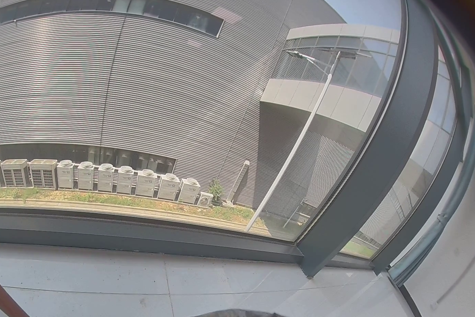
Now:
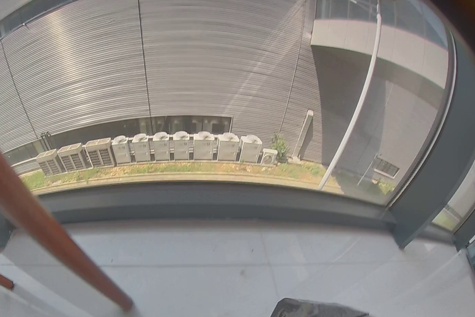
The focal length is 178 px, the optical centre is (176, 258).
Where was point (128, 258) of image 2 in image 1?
[36, 282]
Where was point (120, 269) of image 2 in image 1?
[28, 292]
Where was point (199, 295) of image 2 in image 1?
out of view
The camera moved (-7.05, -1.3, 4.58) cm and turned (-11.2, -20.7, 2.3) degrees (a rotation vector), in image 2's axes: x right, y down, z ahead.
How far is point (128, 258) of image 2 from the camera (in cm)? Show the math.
Same point in image 1: (36, 282)
Lens distortion: too large to triangulate
Depth ≈ 40.2 cm
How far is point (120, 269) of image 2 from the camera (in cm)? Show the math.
Same point in image 1: (28, 292)
Lens distortion: too large to triangulate
Depth ≈ 38.8 cm
